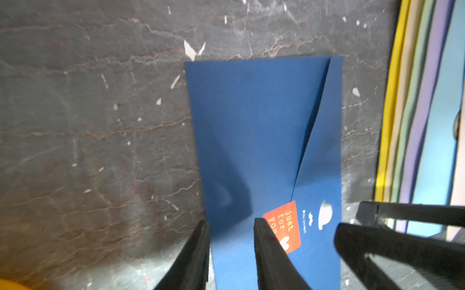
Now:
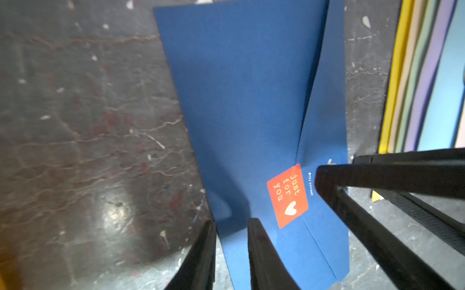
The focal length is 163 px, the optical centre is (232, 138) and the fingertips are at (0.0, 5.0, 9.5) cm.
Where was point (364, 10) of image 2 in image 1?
[354, 83]
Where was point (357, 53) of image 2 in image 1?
[348, 118]
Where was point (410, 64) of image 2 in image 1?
[400, 123]
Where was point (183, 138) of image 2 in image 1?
[194, 201]
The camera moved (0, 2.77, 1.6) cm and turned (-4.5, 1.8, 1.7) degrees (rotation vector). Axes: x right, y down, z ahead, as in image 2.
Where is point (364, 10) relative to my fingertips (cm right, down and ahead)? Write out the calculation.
In image 1: (354, 83)
Lens distortion: small
With the camera's turn undone = (354, 83) rotated by (4.5, -1.8, -1.7) degrees = (348, 66)
Parallax in y = 66 - 10 = 56 px
Pixels from centre = 66 - 138 = -72 px
Depth = (focal length · move down - pixels from centre · move ahead) / parallax = (163 · 2.77 - (-72) · 1.6) / 56 = (451.51 - (-115.2)) / 56 = 566.71 / 56 = 10.1 cm
Right of the camera ≈ 8.2 cm
Down from the camera ≈ -7.5 cm
From the fingertips = (right, down, depth) - fingertips = (8.2, -7.5, 10.1) - (0.0, 5.0, 9.5) = (8.2, -12.5, 0.6) cm
Between the fingers? no
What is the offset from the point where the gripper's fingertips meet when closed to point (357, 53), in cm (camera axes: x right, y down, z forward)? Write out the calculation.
In image 1: (348, 118)
Lens distortion: small, but non-square pixels can throw off triangulation
Depth ≈ 11.1 cm
Right of the camera ≈ 8.5 cm
Down from the camera ≈ -5.4 cm
From the fingertips = (right, down, depth) - fingertips = (8.5, -5.4, 11.1) - (0.0, 5.0, 9.5) = (8.5, -10.4, 1.6) cm
Between the fingers? no
